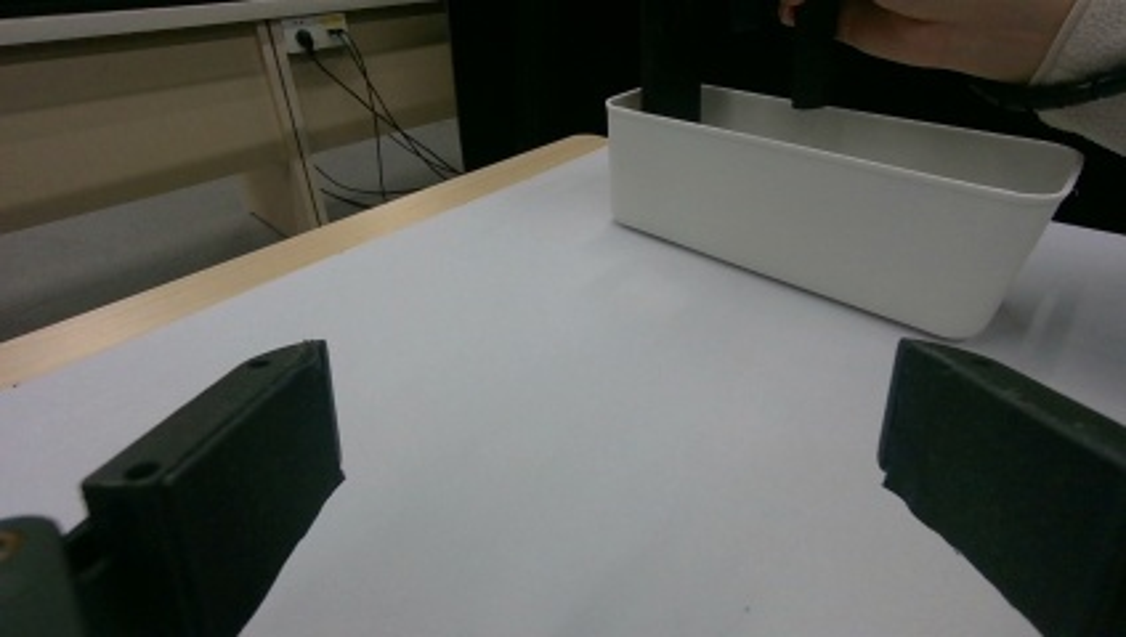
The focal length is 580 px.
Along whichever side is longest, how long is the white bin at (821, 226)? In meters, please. Roughly 0.257 m
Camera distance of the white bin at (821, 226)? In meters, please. Roughly 0.347 m
